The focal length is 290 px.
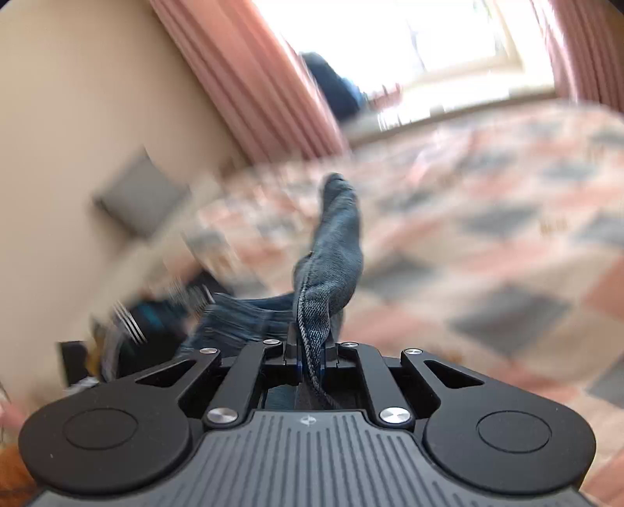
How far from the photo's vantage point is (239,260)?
905mm

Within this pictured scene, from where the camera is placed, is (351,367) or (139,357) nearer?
(351,367)

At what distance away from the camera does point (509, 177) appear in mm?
576

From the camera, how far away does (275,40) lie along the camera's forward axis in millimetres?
1098

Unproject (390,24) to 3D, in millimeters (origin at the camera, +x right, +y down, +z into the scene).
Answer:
(624, -2040, 1751)

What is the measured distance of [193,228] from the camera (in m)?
1.003

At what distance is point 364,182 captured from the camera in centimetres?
90.8

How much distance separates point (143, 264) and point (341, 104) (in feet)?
5.169

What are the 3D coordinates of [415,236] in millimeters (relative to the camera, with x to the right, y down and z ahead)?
(222, -72, 622)

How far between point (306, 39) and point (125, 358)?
2.385m

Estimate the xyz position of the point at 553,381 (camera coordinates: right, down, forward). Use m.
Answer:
(0.317, 0.150, 0.272)

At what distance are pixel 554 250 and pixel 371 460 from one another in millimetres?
522

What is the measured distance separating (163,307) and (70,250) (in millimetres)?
716

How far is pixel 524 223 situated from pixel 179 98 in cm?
177.8

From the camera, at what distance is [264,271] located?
834 millimetres

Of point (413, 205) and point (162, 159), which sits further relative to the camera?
point (162, 159)

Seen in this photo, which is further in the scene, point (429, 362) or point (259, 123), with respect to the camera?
point (259, 123)

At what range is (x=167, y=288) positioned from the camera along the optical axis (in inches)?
33.18

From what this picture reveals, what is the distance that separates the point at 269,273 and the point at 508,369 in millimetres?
640

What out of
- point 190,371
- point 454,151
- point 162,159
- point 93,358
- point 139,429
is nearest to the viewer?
point 139,429

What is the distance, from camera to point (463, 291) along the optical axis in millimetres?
455

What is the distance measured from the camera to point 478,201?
1.926 feet

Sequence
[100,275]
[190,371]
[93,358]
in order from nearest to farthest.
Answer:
[190,371]
[93,358]
[100,275]
